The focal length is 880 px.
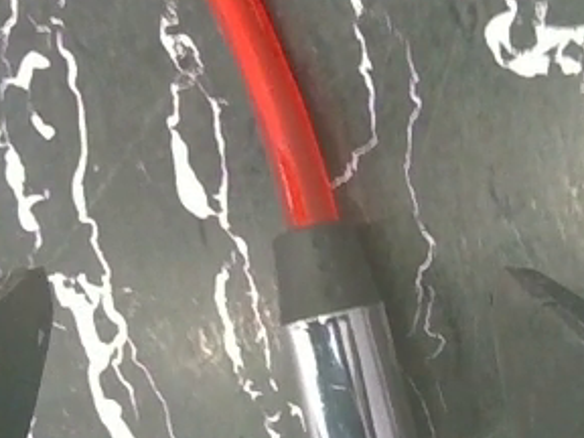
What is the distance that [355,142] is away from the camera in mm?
220

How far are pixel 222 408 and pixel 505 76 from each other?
11.7cm

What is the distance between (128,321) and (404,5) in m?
0.123

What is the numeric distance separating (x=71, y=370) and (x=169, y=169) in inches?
2.90

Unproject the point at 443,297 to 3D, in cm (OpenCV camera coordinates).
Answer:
(3.5, 1.8, 20.8)

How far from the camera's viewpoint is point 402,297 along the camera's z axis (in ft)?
0.702

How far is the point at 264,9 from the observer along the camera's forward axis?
0.231 m

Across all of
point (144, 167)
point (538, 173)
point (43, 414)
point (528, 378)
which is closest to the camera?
point (528, 378)

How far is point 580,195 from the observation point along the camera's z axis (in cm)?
19.0

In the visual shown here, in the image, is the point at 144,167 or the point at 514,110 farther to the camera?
the point at 144,167

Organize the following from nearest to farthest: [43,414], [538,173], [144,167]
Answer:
[538,173]
[144,167]
[43,414]

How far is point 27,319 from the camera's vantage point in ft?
0.463

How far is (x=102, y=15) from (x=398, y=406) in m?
0.150

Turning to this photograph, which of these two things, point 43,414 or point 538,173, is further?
point 43,414

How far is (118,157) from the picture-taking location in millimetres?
265

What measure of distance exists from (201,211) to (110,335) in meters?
0.051

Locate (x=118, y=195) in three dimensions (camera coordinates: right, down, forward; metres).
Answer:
(-0.052, -0.007, 0.265)

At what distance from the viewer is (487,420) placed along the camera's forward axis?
20.3 centimetres

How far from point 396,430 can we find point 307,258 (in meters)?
0.043

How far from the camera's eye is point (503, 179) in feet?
0.656

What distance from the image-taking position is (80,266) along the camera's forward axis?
10.80 inches

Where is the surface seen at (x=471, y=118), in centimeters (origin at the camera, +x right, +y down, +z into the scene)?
(4.2, -2.3, 20.4)
